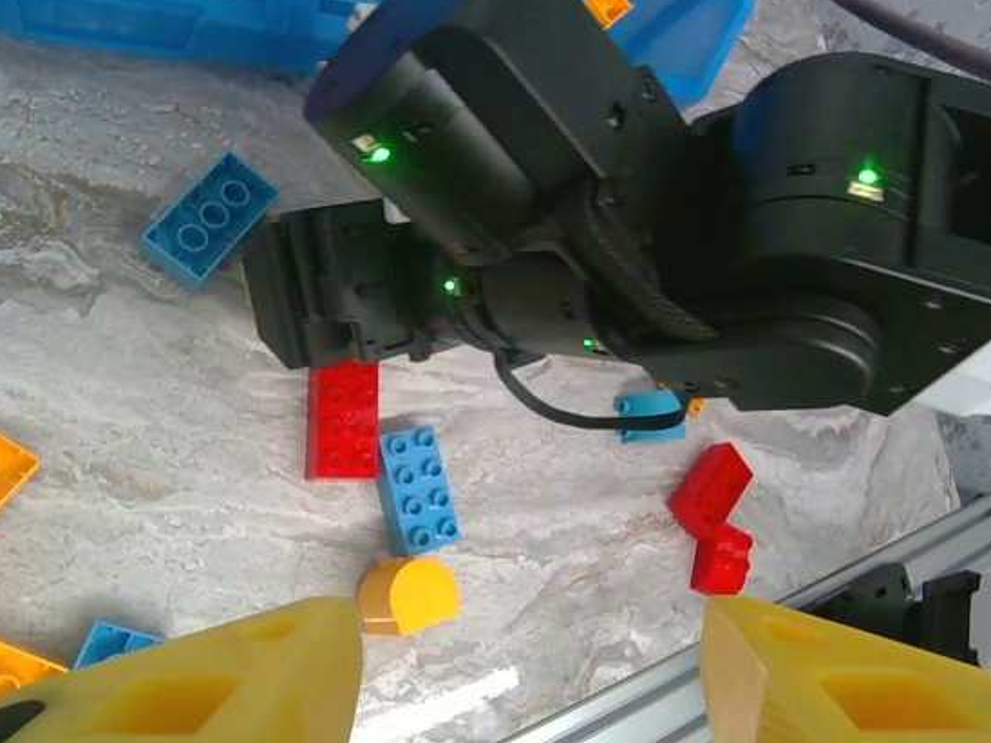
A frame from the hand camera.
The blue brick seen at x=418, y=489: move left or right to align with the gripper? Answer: Right.
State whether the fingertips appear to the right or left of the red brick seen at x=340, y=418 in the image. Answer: Right.
